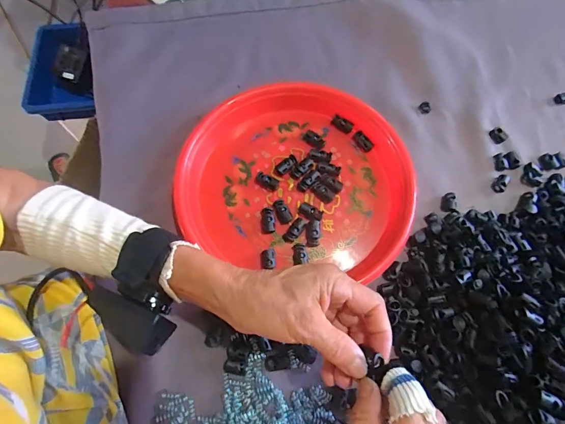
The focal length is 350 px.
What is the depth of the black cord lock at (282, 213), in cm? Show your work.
Edge pixels: (275, 200), (288, 223)
True span ≈ 2.9 cm
Apparent span = √((288 − 275)² + (223 − 200)²) = 26 px
Distance from the camera = focal length × true span ÷ apparent span = 350 × 2.9 ÷ 26 = 39.0 cm
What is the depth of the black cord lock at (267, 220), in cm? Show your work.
Edge pixels: (268, 207), (268, 233)
True span ≈ 2.9 cm
Apparent span = 233 − 207 = 26 px
Distance from the camera = focal length × true span ÷ apparent span = 350 × 2.9 ÷ 26 = 39.0 cm
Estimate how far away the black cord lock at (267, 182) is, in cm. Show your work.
Edge pixels: (256, 176), (278, 187)
True span ≈ 2.9 cm
Apparent span = √((278 − 256)² + (187 − 176)²) = 25 px
Distance from the camera = focal length × true span ÷ apparent span = 350 × 2.9 ÷ 25 = 40.6 cm
